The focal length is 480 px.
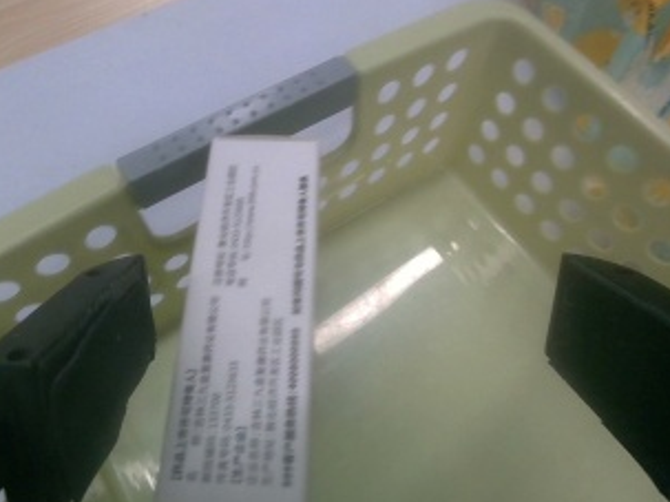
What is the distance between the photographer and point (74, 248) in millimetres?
134

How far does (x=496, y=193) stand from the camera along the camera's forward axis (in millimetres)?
217

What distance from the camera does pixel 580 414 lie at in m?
0.192

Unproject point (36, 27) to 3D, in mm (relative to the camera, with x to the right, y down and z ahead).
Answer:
(-190, -143, 291)

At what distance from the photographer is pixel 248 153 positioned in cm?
12.3

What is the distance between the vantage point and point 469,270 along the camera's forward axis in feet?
0.705

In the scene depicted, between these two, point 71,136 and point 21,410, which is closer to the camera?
point 21,410

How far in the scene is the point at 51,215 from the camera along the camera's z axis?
12.5 centimetres

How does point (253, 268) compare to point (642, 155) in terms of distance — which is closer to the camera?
point (253, 268)

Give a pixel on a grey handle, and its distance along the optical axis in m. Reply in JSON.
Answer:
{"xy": [244, 120], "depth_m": 0.141}

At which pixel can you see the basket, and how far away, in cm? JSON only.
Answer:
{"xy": [498, 21], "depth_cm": 16.9}

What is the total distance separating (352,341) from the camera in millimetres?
200

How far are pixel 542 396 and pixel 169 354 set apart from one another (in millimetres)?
150

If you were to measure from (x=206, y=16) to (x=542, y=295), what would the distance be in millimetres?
235

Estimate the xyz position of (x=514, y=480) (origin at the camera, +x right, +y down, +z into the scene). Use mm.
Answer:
(66, 85, 181)

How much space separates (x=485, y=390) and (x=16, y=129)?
0.841ft

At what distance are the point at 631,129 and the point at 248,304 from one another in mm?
130

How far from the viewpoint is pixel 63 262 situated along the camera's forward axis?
0.135m

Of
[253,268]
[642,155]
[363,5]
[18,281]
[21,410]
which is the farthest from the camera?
[363,5]
